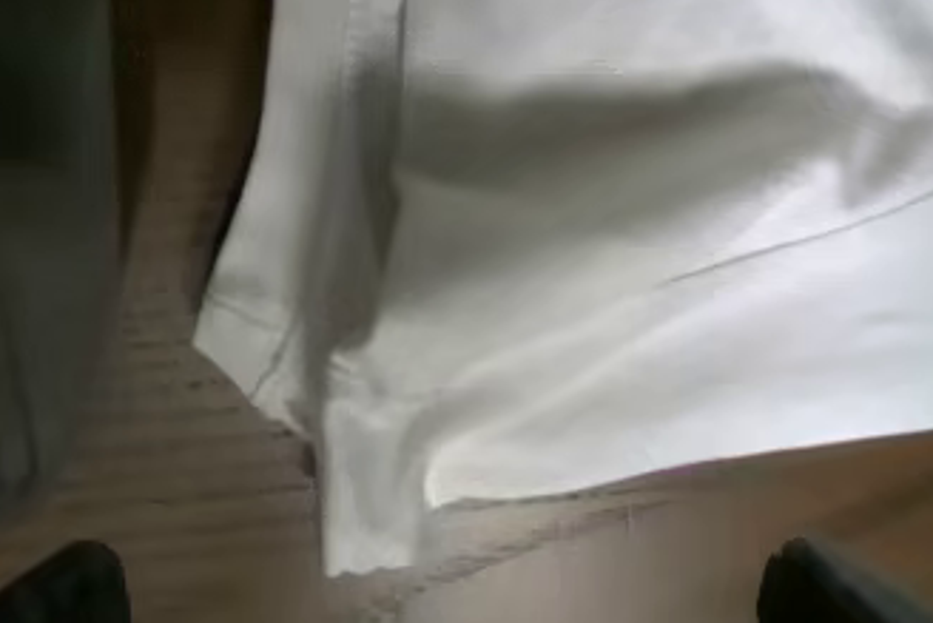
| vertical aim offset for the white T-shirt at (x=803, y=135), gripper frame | Up 0.9 centimeters. |
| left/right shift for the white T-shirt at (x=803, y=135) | Right 7.7 centimeters. |
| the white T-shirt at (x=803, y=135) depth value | 19.8 centimeters. |
